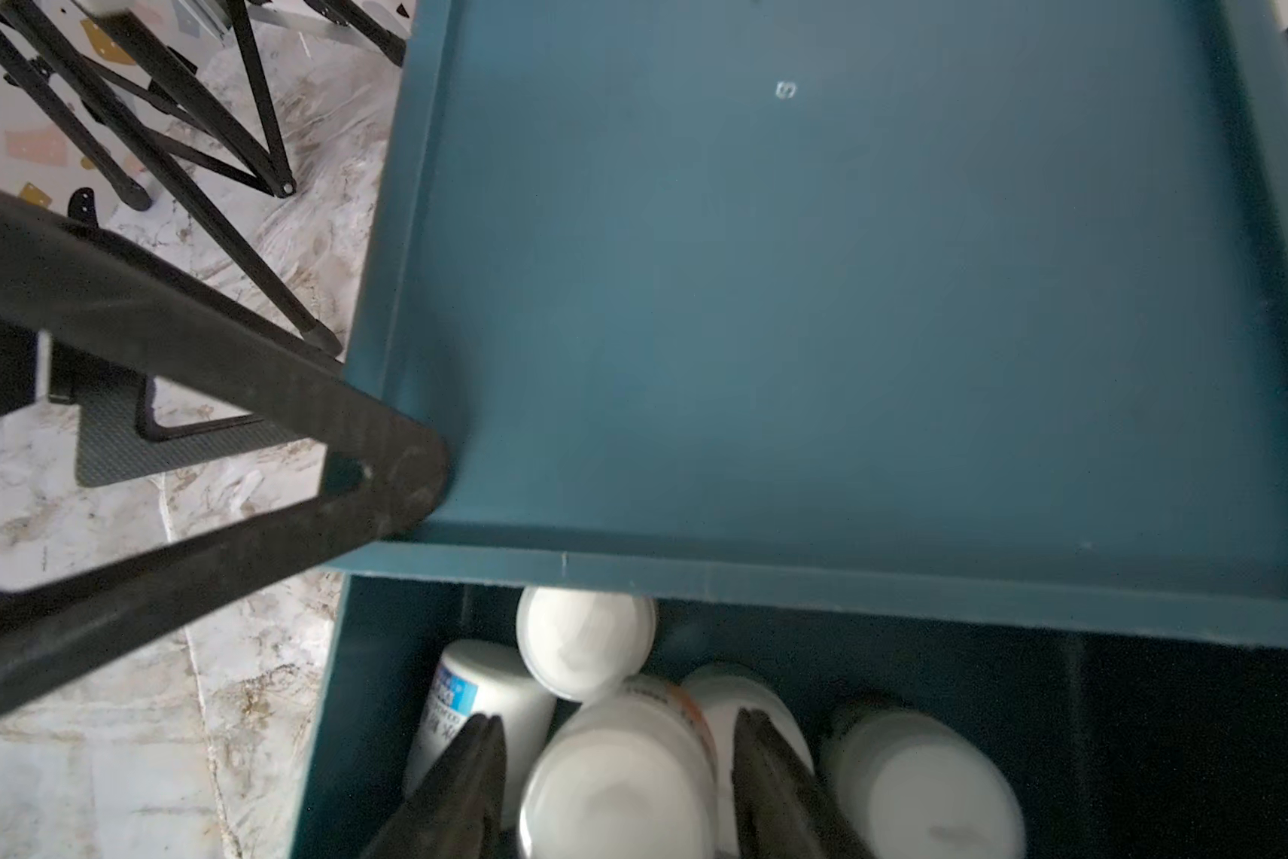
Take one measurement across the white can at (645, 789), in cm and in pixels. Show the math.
True size: about 3.2 cm
Opposite edges: (525, 789), (714, 789)
Size in the image = 714 - 525 = 189 px
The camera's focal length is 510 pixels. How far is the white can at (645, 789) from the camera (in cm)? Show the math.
Depth = focal length * true size / size in the image = 510 * 3.2 / 189 = 8.6 cm
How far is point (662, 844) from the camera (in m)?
0.079
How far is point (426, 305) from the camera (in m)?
0.110
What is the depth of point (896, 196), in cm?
10.2
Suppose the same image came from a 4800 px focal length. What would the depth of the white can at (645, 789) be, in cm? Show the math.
Depth = focal length * true size / size in the image = 4800 * 3.2 / 189 = 81.3 cm
